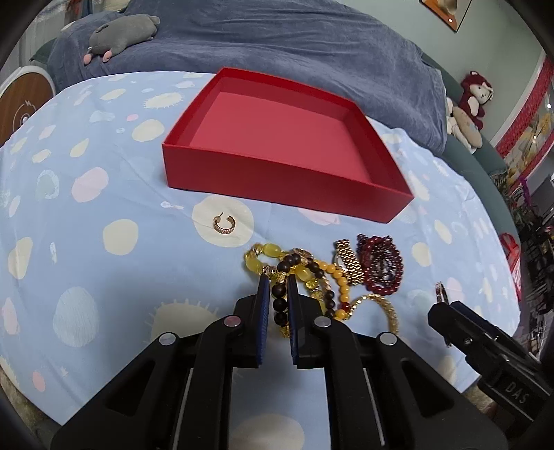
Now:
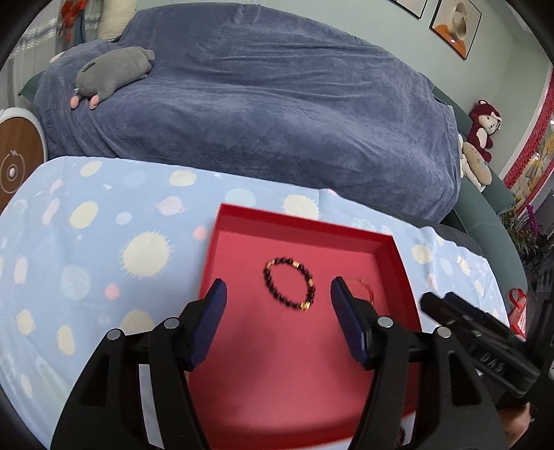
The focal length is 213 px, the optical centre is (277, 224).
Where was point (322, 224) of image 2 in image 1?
[295, 84]
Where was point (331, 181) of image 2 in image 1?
hidden
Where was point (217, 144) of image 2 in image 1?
hidden
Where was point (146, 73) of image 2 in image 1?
[152, 35]
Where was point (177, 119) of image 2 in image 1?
[183, 64]
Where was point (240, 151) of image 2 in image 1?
hidden
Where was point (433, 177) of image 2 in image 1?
[417, 123]
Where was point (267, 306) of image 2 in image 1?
[253, 122]
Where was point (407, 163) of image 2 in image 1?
[390, 107]
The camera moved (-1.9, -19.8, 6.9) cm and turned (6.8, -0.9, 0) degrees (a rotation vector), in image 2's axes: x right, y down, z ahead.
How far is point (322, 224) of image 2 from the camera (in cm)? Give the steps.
In image 1: (295, 84)
Lens distortion: too large to triangulate
Depth by eye: about 25.7 cm
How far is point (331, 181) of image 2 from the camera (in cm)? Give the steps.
In image 1: hidden, so can't triangulate
Depth by eye: about 80.1 cm
